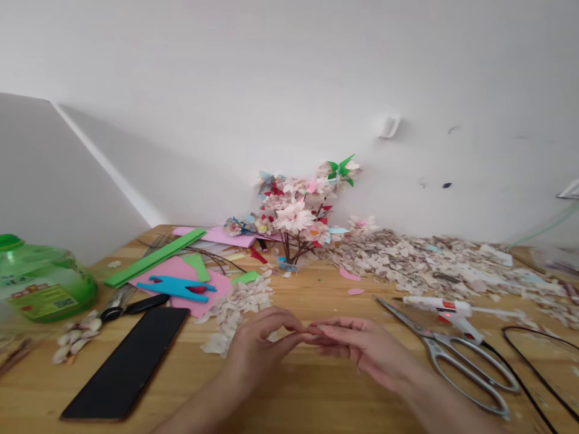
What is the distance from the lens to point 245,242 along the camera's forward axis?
1.832 ft

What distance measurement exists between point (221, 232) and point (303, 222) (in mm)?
297

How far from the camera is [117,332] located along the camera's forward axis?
12.30 inches

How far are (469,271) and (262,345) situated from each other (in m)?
0.593

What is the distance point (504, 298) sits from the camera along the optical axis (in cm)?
43.1

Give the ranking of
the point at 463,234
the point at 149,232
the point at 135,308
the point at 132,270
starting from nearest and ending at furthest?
1. the point at 135,308
2. the point at 132,270
3. the point at 149,232
4. the point at 463,234

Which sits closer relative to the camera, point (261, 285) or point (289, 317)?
point (289, 317)

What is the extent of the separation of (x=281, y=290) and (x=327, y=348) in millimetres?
196

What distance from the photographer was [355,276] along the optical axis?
47.6 cm

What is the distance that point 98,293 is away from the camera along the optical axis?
1.259ft

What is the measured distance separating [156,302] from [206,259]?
0.144 metres

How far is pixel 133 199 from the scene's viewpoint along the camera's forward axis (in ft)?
1.934

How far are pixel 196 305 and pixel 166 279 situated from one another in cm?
10.2

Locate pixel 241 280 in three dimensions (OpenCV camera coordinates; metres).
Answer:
(-0.106, 0.188, 0.433)

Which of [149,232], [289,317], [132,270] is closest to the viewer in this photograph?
[289,317]

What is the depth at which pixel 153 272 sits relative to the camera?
443 mm

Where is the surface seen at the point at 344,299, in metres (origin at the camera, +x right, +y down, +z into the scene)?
(0.117, 0.235, 0.406)

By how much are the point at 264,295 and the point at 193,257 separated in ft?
0.736

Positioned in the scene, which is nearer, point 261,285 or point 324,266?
point 261,285

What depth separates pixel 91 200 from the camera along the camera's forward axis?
0.565 m

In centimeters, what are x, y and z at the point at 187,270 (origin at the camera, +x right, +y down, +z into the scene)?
(-23.6, 16.4, 45.1)

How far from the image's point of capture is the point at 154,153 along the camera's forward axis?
0.560m
